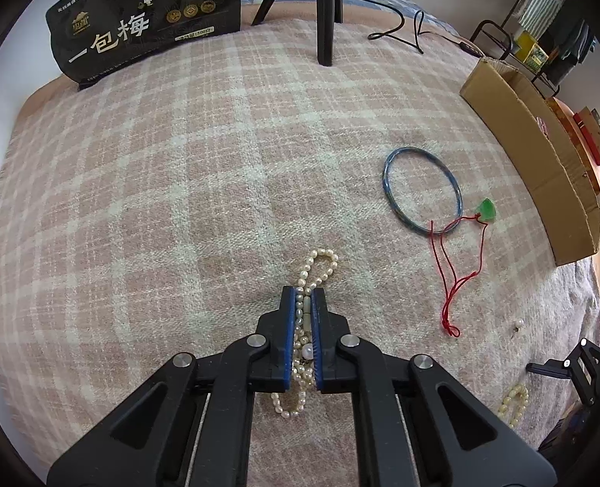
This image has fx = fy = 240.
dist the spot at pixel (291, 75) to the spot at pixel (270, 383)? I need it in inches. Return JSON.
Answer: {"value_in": 8.4}
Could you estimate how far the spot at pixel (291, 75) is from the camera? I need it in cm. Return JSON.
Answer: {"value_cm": 16.7}
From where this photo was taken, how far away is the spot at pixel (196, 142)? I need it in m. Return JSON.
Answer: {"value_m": 0.139}
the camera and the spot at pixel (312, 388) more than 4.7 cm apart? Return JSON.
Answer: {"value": true}
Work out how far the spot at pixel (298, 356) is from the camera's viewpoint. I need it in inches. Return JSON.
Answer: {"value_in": 4.3}
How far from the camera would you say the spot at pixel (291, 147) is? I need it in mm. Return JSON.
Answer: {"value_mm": 145}
